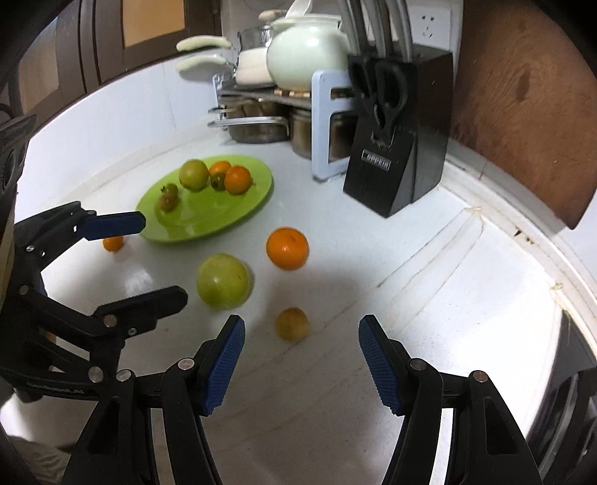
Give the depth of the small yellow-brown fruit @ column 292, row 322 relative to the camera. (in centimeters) From where the picture was taken, the small yellow-brown fruit @ column 292, row 322 is about 17.0 cm away.
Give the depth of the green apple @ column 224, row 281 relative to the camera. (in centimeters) From where the picture was taken, the green apple @ column 224, row 281 is about 17.6 cm away.
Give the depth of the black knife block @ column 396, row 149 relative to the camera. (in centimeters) From where the picture was taken, the black knife block @ column 396, row 149 is about 22.4 cm away.
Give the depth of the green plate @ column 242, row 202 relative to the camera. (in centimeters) From where the picture was taken, the green plate @ column 242, row 202 is about 28.6 cm away.
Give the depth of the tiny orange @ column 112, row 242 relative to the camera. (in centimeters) From where the picture was taken, the tiny orange @ column 112, row 242 is about 23.9 cm away.
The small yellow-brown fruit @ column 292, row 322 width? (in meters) The width across the small yellow-brown fruit @ column 292, row 322 works out to 0.027 m.
